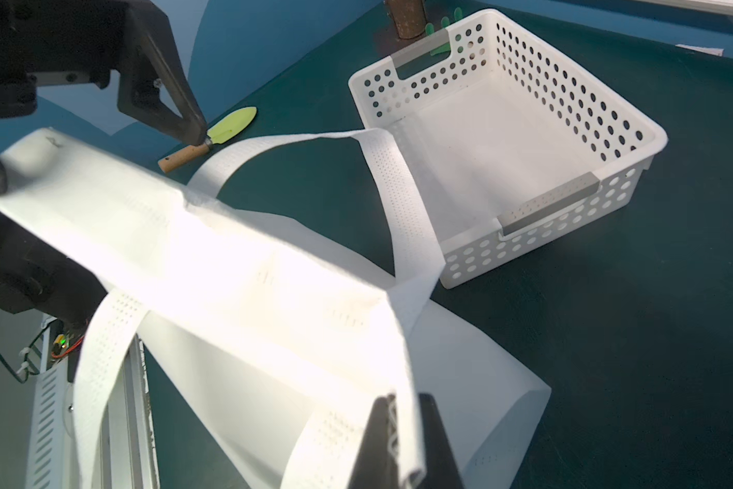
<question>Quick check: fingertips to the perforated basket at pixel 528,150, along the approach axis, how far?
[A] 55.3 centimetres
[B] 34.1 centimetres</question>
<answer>[B] 34.1 centimetres</answer>
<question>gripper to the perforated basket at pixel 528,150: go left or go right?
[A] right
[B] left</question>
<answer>[A] right</answer>
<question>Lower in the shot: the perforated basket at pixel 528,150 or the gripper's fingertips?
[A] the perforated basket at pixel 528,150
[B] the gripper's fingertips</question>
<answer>[B] the gripper's fingertips</answer>
